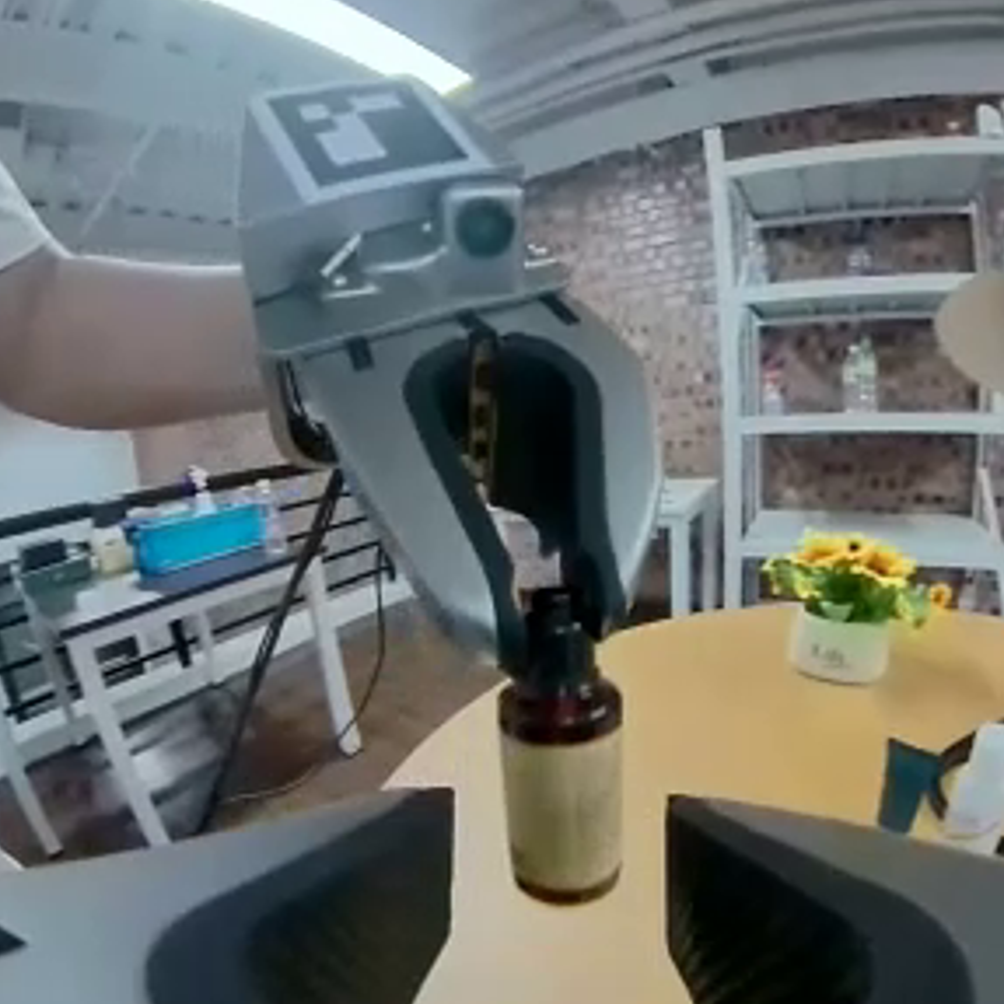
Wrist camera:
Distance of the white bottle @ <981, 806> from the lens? ~25 centimetres
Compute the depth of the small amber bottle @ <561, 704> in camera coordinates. ~10 centimetres
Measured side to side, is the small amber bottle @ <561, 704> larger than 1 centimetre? Yes
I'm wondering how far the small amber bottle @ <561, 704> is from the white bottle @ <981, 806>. ~32 centimetres
